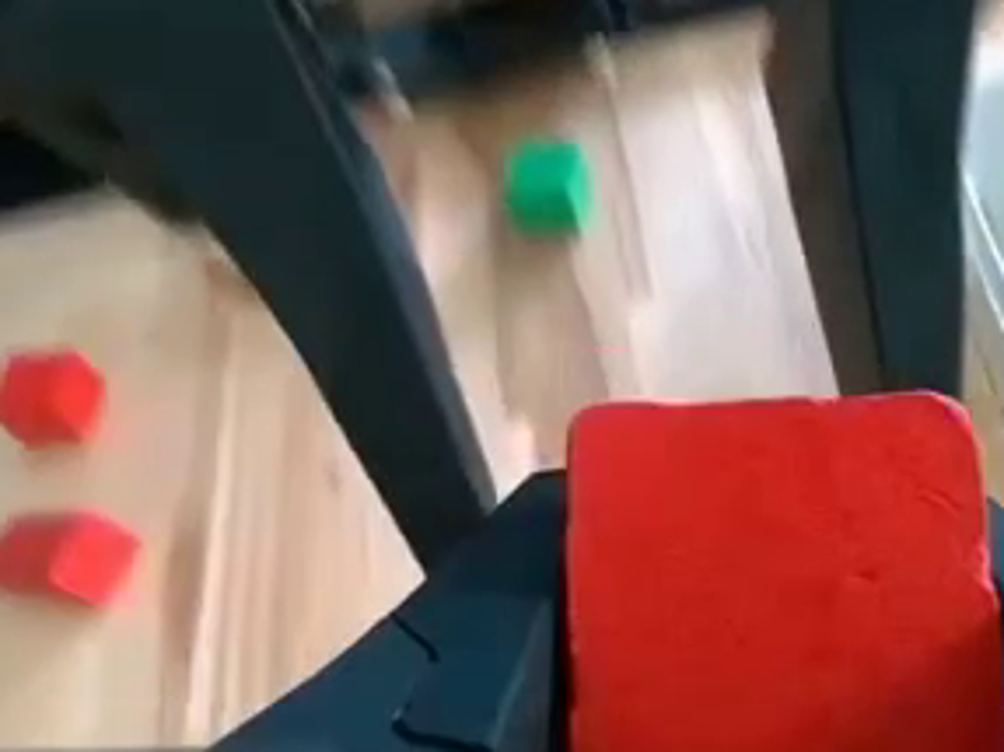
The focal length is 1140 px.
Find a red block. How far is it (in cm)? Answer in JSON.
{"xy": [792, 711], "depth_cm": 7.8}
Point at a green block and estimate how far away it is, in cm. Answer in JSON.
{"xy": [550, 187], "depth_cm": 50.4}
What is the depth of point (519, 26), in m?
0.58
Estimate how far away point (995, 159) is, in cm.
43.2
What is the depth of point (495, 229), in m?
0.52
